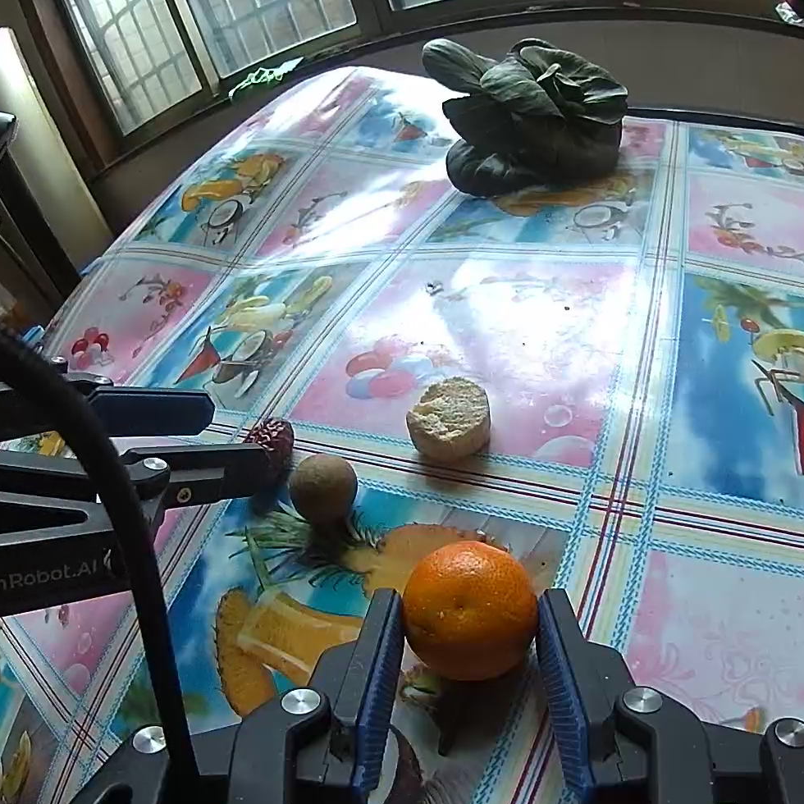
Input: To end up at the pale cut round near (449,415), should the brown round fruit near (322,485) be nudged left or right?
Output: Right.
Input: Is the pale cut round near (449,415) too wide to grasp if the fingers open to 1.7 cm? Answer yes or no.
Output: Yes.
